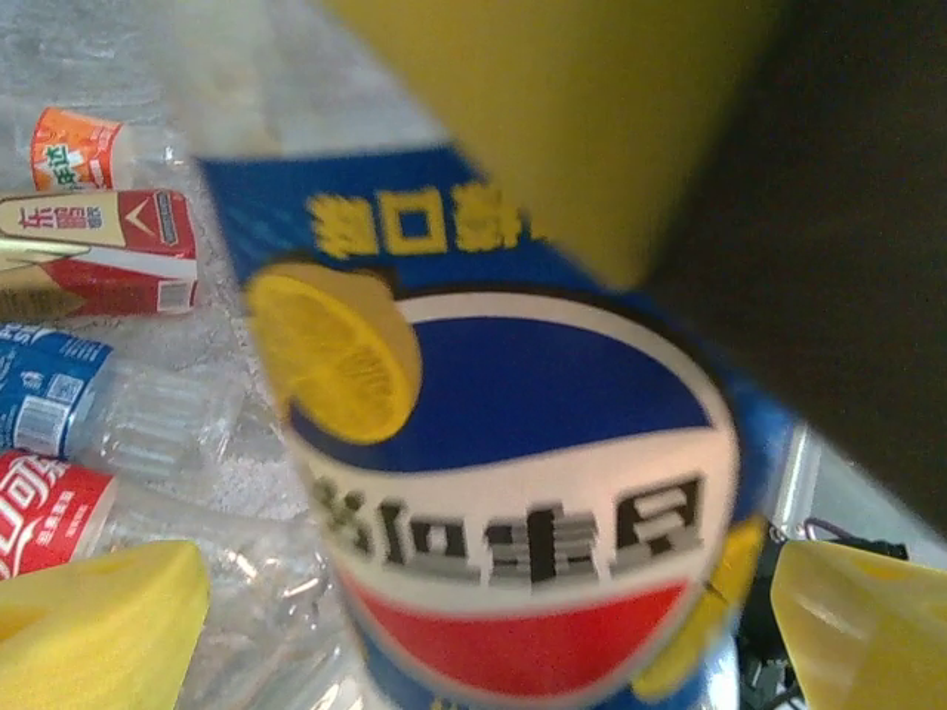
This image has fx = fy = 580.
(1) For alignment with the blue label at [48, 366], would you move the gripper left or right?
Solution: left
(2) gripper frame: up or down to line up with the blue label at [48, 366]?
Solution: down
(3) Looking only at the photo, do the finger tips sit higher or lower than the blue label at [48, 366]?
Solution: lower
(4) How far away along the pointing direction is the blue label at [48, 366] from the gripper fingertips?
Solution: 17.6 centimetres
